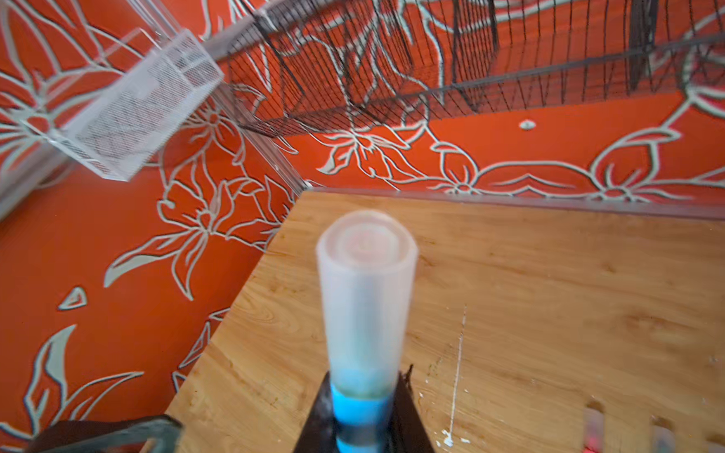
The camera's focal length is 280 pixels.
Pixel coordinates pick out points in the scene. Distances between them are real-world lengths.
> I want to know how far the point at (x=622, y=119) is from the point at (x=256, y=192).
759 mm
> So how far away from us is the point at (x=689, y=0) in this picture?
253 mm
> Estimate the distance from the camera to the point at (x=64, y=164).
482 mm
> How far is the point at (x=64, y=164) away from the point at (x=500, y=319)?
760 mm
